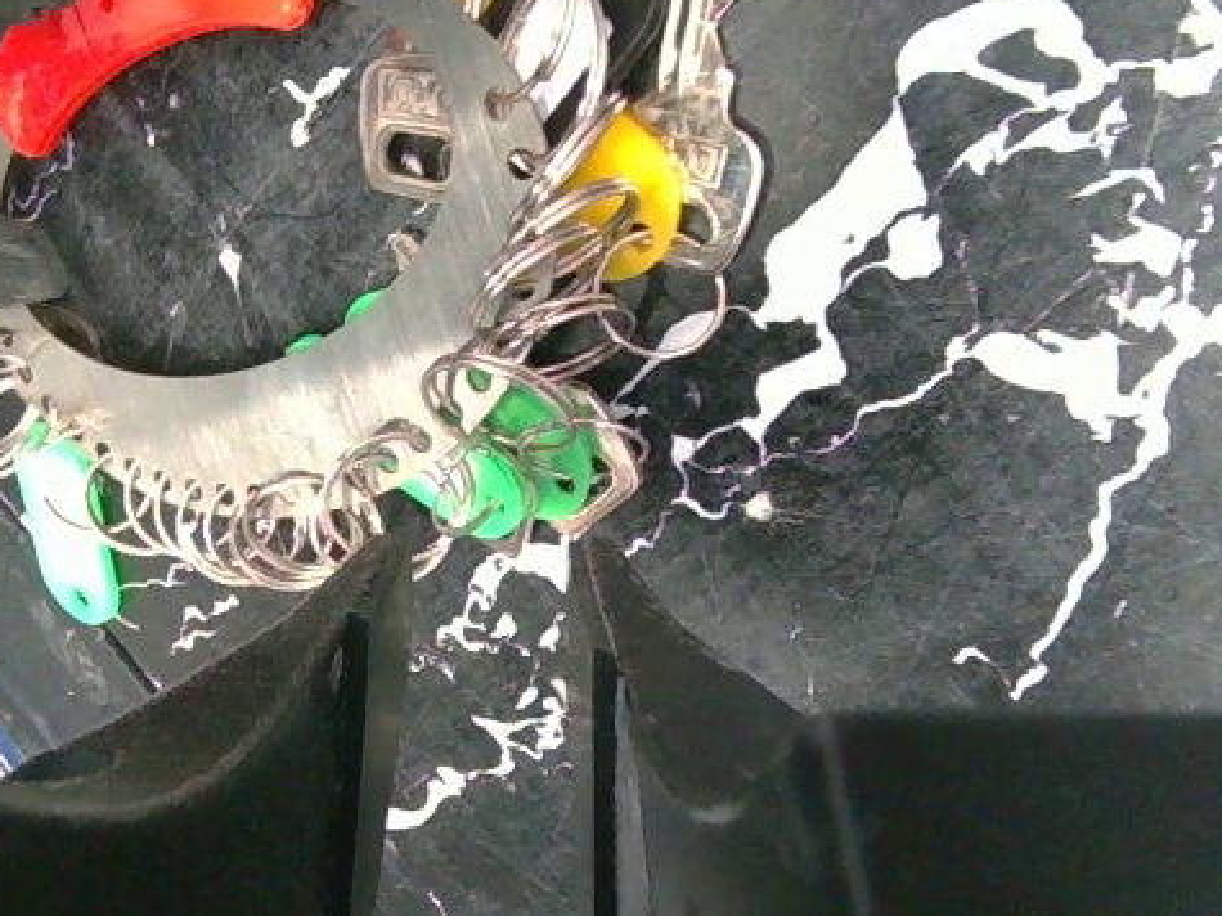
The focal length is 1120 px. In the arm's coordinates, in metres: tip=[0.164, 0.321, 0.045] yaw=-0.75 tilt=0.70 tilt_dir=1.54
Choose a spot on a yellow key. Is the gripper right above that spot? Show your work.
Yellow key: at (631, 158)
Going straight down, the gripper lands at: (554, 501)
Offset right in the picture: about 0.011 m
Offset up in the picture: about 0.051 m
Picture right, in the arm's axes = (cos(yaw), sin(yaw)) = (cos(-0.75), sin(-0.75)) = (0.732, -0.682)
Picture up, in the arm's axes = (-sin(yaw), cos(yaw)) = (0.682, 0.732)
Move = offset right * picture right + offset up * picture up = 0.011 * (0.732, -0.682) + 0.051 * (0.682, 0.732) = (0.043, 0.030) m
Target = tip + move = (0.164, 0.321) + (0.043, 0.030) = (0.207, 0.351) m
Distance to move = sqrt(0.043^2 + 0.030^2) = 0.052 m
Lined up (within 0.02 m)? 0.052 >= 0.02, so no
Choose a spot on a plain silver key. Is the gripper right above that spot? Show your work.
Plain silver key: at (685, 106)
Going straight down, the gripper lands at: (554, 501)
Offset right in the picture: about 0.015 m
Offset up in the picture: about 0.057 m
Picture right, in the arm's axes = (cos(yaw), sin(yaw)) = (cos(-0.75), sin(-0.75)) = (0.732, -0.682)
Picture up, in the arm's axes = (-sin(yaw), cos(yaw)) = (0.682, 0.732)
Move = offset right * picture right + offset up * picture up = 0.015 * (0.732, -0.682) + 0.057 * (0.682, 0.732) = (0.050, 0.031) m
Target = tip + move = (0.164, 0.321) + (0.050, 0.031) = (0.214, 0.352) m
Distance to move = sqrt(0.050^2 + 0.031^2) = 0.059 m
Lined up (within 0.02 m)? 0.059 >= 0.02, so no
